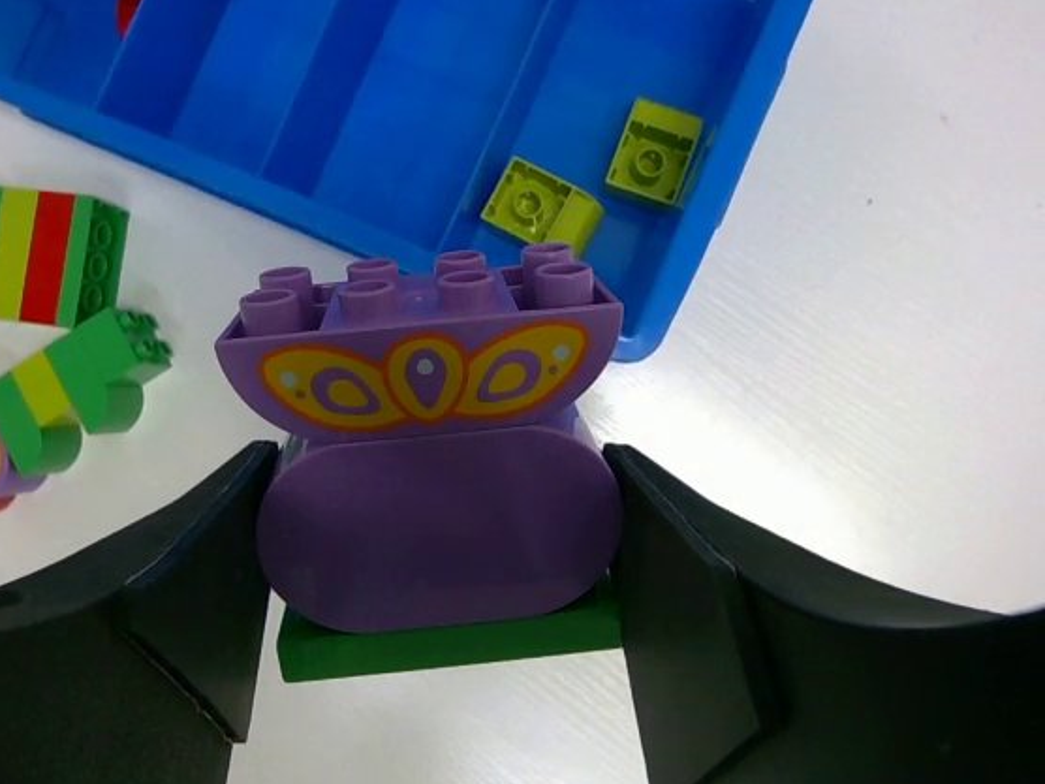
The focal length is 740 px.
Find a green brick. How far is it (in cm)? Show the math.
Pixel: (316, 653)
Edge pixels: (279, 646), (616, 616)
Size in pixels = √((616 - 279)² + (646 - 616)²) = 338 px
Physical size ≈ 5.9 cm
Distance from the camera = focal length × physical size / size in pixels = 740 × 5.9 / 338 = 12.9 cm
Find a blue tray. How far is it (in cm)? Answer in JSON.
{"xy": [337, 61], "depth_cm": 32.8}
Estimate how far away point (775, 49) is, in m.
0.27
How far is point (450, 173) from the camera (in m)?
0.35
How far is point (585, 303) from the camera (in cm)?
12.0
